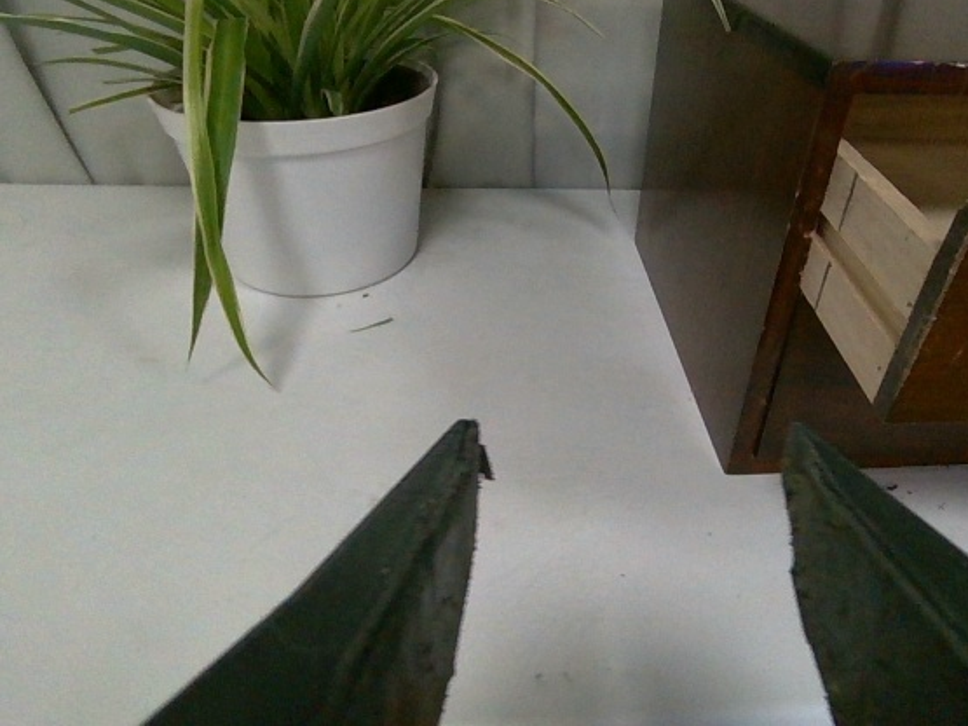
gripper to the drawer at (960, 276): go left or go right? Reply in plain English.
Relative to the end effector, the drawer at (960, 276) falls on the right.

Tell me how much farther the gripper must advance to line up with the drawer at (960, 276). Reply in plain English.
Counting only the direction the gripper points, the drawer at (960, 276) is ahead of the jaw tips by 91 millimeters.

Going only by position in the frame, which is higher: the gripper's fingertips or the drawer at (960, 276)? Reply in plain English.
In the frame, the drawer at (960, 276) appears higher than the gripper's fingertips.

